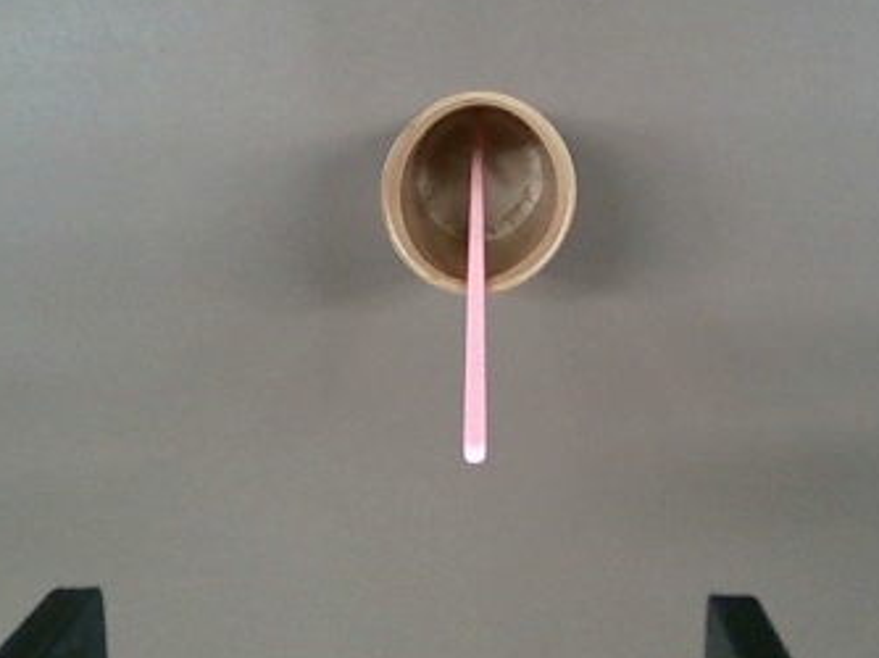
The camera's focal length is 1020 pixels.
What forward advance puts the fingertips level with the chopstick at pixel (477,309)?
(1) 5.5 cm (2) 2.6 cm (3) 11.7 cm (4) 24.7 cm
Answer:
(4) 24.7 cm
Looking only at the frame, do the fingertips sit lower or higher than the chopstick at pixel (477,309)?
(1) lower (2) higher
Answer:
(1) lower
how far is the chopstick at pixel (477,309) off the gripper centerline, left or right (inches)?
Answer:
Right by 0.4 in.
